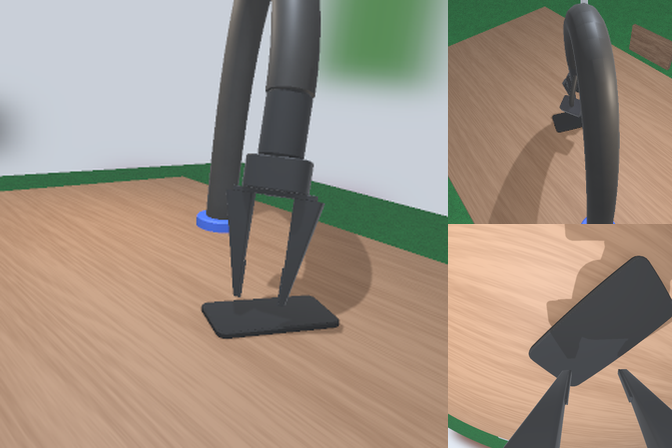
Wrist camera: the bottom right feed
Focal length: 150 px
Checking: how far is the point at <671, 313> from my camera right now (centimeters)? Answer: Around 12.1 centimeters.
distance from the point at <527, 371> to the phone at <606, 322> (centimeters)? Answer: About 11.5 centimeters.
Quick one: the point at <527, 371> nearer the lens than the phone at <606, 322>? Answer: no
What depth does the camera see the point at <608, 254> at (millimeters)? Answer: It's 112 millimeters away.
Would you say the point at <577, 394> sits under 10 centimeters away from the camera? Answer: no
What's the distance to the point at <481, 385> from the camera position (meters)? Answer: Depth: 0.215 meters.
